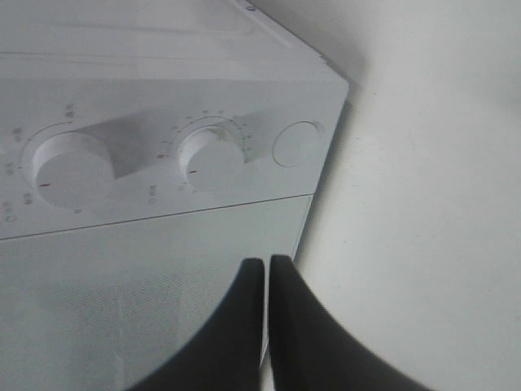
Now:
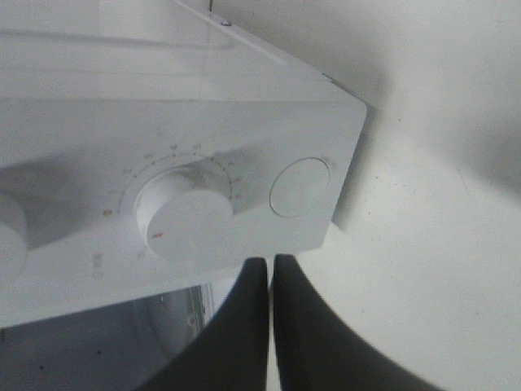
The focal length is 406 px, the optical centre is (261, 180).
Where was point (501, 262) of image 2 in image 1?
[431, 198]
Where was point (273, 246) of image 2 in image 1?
[275, 187]
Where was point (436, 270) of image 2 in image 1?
[392, 206]
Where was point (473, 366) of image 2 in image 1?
[412, 272]
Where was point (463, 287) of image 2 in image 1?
[408, 217]
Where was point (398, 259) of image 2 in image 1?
[369, 199]
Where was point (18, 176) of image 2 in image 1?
[107, 128]
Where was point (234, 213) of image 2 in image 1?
[246, 161]
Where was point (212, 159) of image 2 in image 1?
[231, 121]
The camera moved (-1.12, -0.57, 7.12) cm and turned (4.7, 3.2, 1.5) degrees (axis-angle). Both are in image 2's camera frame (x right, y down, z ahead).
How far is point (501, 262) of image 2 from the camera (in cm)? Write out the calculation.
In image 1: (431, 198)
Lens distortion: small
With the camera's turn undone = (431, 198) rotated by (-4.7, -3.2, -1.5) degrees = (407, 227)
Shift in x = 407 - 501 = -94 px
Pixels from centre = 407 - 261 = 146 px
Depth = (focal length * move right - pixels from centre * move ahead) / shift = (406 * (-1.12) - 146 * 7.12) / (-94) = (-454.72 - 1039.52) / (-94) = -1494.24 / (-94) = 15.9 cm
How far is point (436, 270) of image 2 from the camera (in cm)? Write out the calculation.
In image 1: (392, 206)
Lens distortion: small
With the camera's turn undone = (392, 206) rotated by (-4.7, -3.2, -1.5) degrees = (369, 236)
Shift in x = 369 - 436 = -67 px
Pixels from centre = 369 - 261 = 108 px
Depth = (focal length * move right - pixels from centre * move ahead) / shift = (406 * (-1.12) - 108 * 7.12) / (-67) = (-454.72 - 768.96) / (-67) = -1223.68 / (-67) = 18.3 cm
